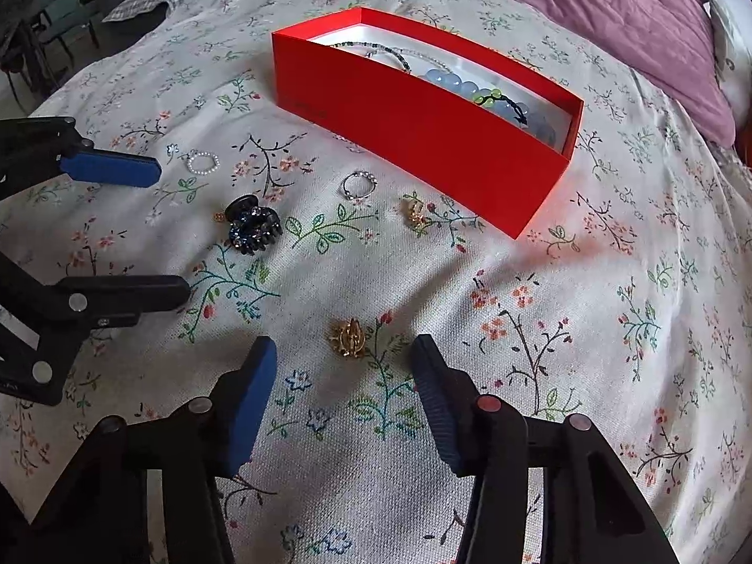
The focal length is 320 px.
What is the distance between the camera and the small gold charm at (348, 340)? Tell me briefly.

The small gold charm at (348, 340) appears at a camera distance of 12.4 cm.

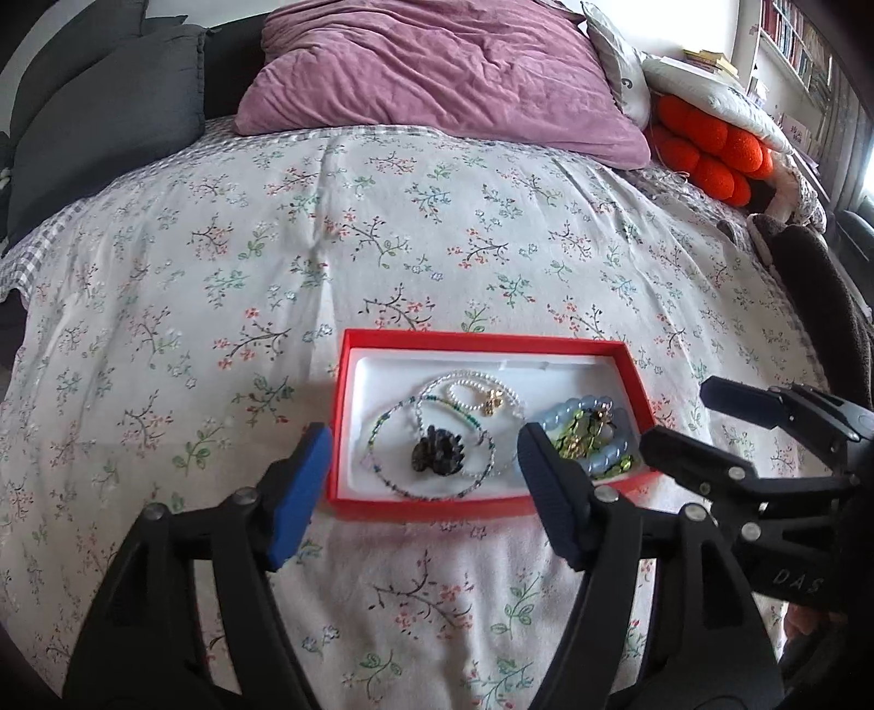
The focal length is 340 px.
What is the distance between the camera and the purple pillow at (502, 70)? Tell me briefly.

The purple pillow at (502, 70) appears at a camera distance of 44.6 cm.

